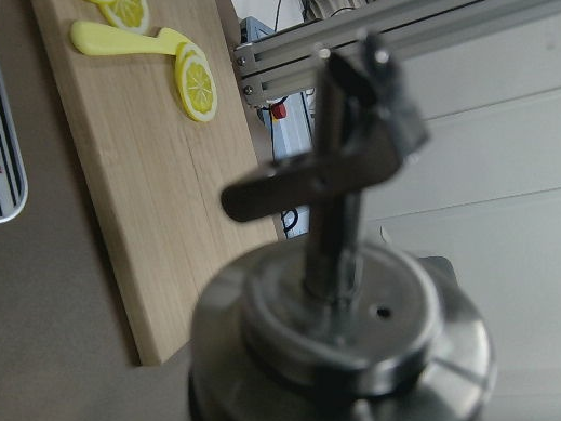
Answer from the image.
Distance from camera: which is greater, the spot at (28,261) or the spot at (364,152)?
The more distant is the spot at (28,261).
